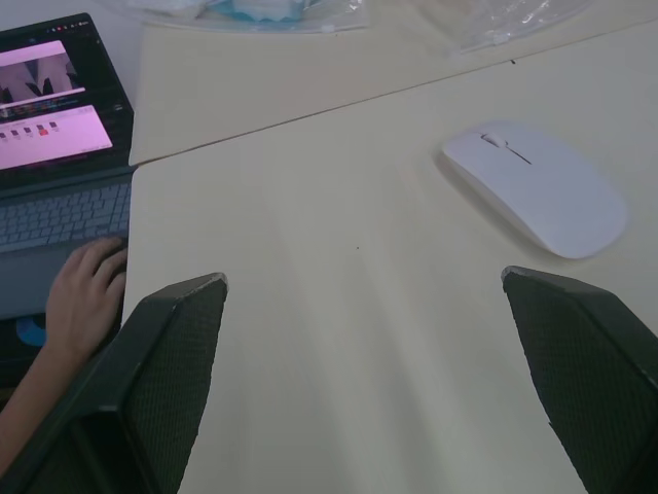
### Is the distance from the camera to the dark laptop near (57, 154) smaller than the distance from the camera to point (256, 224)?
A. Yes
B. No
B

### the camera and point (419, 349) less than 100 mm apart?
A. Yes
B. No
B

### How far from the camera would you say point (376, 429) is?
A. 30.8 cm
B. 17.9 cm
B

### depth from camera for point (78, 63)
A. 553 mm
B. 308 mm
A

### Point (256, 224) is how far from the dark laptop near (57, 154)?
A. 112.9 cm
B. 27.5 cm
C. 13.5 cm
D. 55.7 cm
D

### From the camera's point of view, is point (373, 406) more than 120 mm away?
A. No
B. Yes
B

